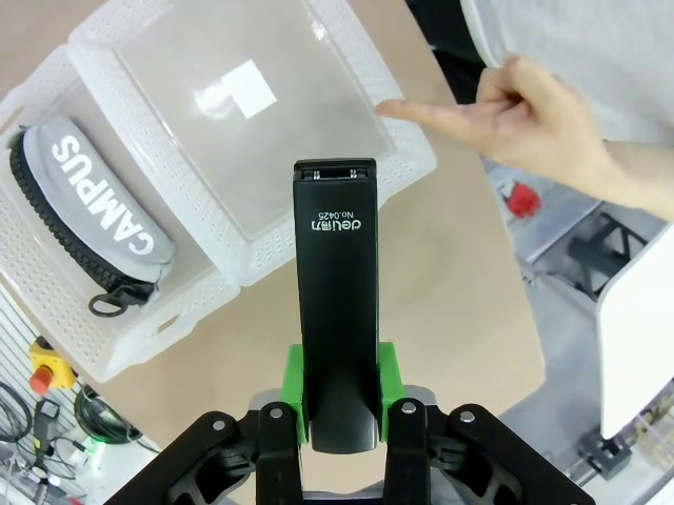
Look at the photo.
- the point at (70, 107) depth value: 30.6 centimeters.
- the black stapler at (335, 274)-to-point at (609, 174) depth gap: 8.6 centimeters.
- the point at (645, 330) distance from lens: 61.5 centimeters.
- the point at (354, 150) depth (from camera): 38.4 centimeters.
